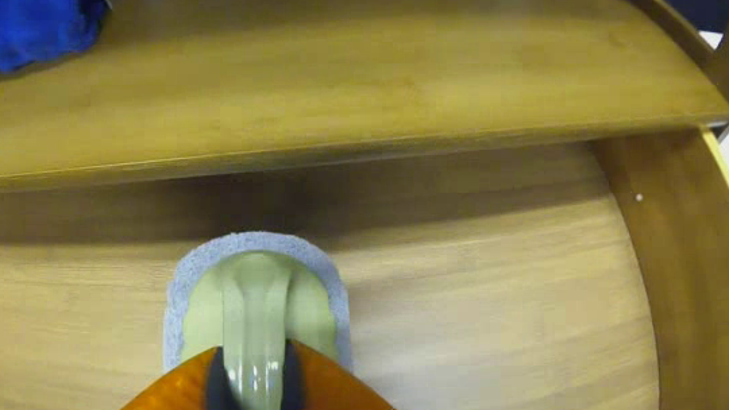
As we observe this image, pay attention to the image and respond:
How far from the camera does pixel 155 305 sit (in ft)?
0.79

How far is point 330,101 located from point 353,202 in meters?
0.12

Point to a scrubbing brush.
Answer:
(255, 309)

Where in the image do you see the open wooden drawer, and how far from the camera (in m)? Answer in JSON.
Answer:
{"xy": [525, 323], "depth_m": 0.256}

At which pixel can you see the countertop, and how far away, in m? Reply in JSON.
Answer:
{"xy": [350, 66], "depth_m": 0.193}

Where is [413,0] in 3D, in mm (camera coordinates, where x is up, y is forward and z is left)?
(132, 229, -35)

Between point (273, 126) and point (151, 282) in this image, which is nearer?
point (273, 126)

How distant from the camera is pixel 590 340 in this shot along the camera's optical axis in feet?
0.83

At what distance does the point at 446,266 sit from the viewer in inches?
10.64

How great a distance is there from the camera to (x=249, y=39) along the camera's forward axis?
0.668 feet

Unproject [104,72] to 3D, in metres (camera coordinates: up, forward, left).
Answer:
(0.079, 0.189, 0.130)

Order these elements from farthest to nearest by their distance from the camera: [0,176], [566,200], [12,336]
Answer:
[566,200]
[12,336]
[0,176]

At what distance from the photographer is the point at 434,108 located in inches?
7.07

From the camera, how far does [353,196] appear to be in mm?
288

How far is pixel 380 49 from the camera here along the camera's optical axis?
20.1 cm

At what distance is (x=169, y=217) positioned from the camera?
27.2 centimetres

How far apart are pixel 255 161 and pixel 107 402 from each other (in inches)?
7.70

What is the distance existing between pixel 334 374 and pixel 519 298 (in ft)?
0.59

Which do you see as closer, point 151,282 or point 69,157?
point 69,157

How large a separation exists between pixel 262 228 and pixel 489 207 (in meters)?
0.15
